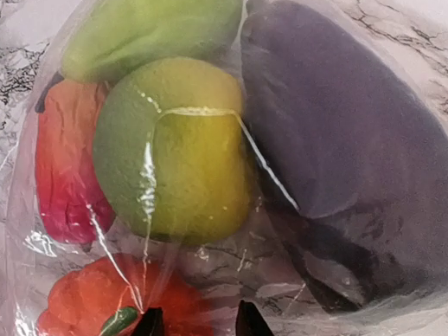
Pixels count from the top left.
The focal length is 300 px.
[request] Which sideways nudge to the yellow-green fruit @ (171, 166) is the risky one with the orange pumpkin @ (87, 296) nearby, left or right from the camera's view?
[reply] left
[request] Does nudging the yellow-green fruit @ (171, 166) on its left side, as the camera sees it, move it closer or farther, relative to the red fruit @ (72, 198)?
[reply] farther
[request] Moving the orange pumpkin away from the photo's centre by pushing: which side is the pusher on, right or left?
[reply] right
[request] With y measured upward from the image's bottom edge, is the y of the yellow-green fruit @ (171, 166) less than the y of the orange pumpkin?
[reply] no
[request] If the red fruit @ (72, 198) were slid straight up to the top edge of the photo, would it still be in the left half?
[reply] yes
